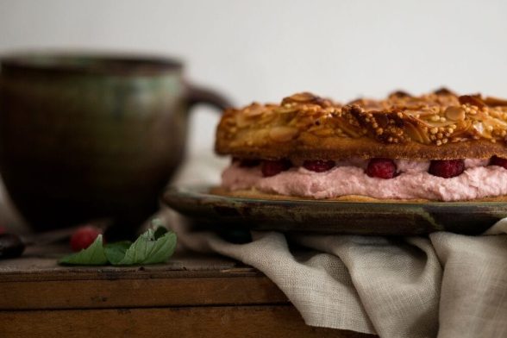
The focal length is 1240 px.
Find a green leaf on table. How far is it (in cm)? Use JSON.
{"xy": [128, 250], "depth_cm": 68.0}
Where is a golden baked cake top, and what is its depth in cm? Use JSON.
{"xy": [422, 130], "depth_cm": 66.4}
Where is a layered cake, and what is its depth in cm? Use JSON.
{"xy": [421, 151], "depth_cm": 66.8}
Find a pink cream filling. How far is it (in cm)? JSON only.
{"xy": [422, 180], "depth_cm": 67.4}
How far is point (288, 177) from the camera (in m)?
0.70
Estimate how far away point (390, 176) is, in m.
0.68
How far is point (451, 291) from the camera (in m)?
0.62
